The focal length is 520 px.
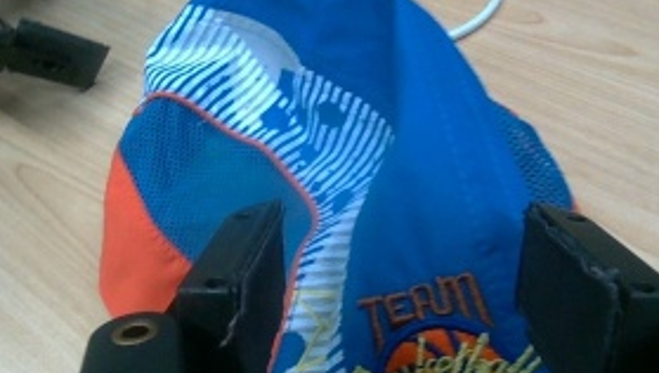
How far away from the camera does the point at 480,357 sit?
11.5cm

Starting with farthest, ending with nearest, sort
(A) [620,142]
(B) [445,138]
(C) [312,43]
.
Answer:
1. (A) [620,142]
2. (C) [312,43]
3. (B) [445,138]

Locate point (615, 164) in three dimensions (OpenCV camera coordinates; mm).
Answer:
(127, -10, 223)

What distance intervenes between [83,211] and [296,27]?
0.396 ft

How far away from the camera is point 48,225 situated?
220 millimetres

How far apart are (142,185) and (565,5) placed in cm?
24.5

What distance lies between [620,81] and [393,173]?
18.3 cm

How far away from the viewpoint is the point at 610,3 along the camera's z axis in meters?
0.287

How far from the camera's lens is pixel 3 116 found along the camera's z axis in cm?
25.7

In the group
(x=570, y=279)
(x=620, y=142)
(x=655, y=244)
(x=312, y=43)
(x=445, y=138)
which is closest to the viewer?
(x=570, y=279)

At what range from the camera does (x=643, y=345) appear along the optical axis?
67mm

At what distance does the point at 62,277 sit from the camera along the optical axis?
0.205m

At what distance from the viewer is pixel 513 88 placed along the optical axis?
253 millimetres

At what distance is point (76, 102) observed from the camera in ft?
0.856

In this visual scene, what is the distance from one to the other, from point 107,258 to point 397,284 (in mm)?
116

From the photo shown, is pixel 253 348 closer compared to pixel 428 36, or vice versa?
pixel 253 348

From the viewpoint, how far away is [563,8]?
286mm

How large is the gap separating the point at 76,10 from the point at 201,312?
0.952ft

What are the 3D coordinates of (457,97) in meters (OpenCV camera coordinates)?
(0.033, -0.022, 0.131)

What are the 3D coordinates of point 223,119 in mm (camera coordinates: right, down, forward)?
(-40, -25, 201)

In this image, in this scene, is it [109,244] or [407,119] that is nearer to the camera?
[407,119]

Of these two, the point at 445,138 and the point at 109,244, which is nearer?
the point at 445,138

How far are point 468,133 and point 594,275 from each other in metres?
0.059
